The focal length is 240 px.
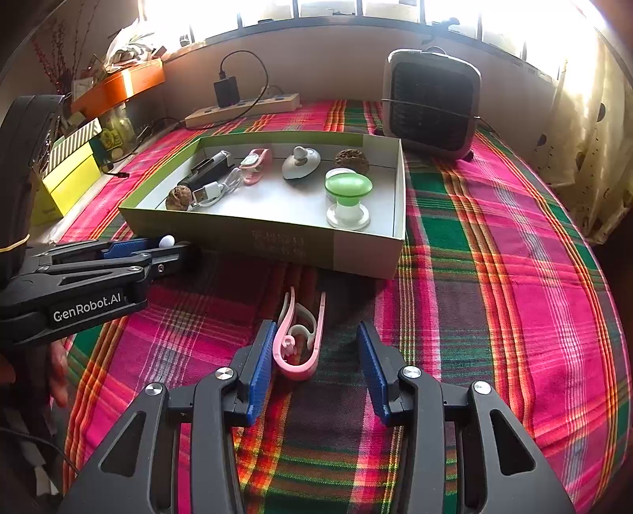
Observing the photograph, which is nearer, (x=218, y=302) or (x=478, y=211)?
(x=218, y=302)

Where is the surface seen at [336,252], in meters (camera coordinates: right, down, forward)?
(0.012, -0.008, 0.138)

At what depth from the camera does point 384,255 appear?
12.9 centimetres

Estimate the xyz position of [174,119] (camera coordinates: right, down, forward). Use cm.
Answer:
(-39.3, -40.9, 50.6)

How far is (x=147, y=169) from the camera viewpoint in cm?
30.4

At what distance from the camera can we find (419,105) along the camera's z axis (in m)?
0.209

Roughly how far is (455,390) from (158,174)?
0.965 feet

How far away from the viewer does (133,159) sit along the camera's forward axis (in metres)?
0.360

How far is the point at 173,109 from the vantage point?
0.487 meters

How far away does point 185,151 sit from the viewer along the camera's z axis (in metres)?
0.237

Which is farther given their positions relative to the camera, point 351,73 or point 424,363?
point 351,73

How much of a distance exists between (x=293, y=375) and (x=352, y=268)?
2.80 inches

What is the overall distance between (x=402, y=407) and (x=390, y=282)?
90 millimetres

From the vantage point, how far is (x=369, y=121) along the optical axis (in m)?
0.345

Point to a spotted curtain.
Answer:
(582,131)

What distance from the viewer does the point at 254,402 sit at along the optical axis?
71 millimetres

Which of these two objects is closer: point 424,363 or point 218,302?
point 424,363

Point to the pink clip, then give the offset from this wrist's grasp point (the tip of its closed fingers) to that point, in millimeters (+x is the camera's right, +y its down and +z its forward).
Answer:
[299,336], offset (-9, 1, -5)

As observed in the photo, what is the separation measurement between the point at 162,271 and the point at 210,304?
38mm
